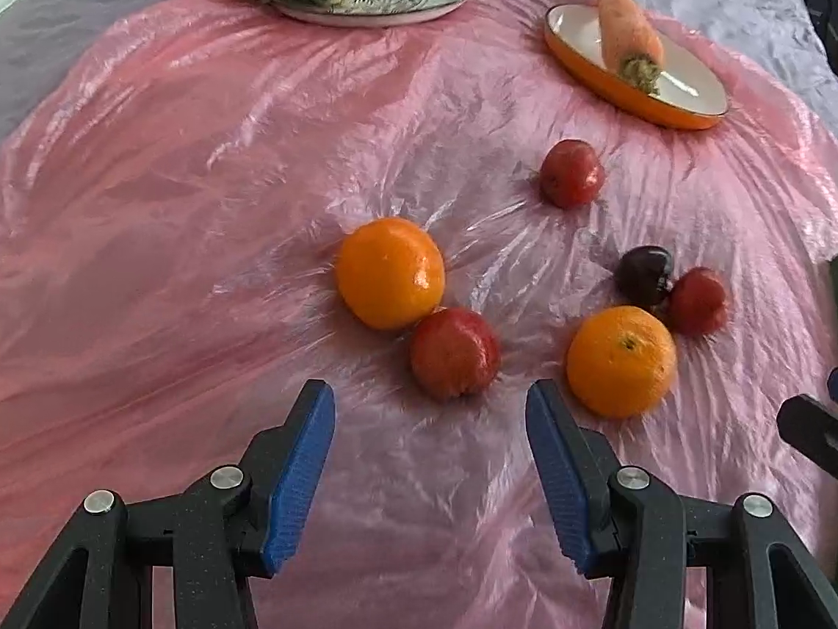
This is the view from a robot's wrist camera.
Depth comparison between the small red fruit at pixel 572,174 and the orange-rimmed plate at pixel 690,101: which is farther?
It would be the orange-rimmed plate.
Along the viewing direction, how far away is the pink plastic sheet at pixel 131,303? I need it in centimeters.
Approximately 14.4 centimeters.
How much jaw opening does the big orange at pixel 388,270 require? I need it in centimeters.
That'd be about 3.9 centimeters.
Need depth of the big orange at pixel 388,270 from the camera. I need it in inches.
Close to 6.1 inches.
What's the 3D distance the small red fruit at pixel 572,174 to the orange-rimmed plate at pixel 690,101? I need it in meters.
Close to 0.194 meters.
